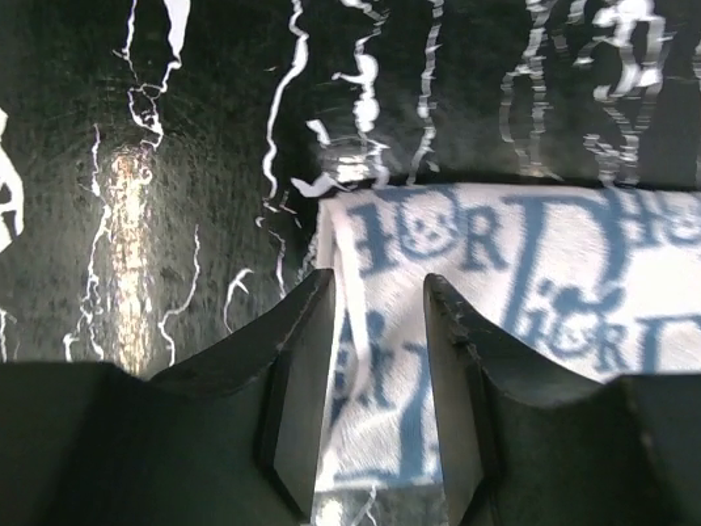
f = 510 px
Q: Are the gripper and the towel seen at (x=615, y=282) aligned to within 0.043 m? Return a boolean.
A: False
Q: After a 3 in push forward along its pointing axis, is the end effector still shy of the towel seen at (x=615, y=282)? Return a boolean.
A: False
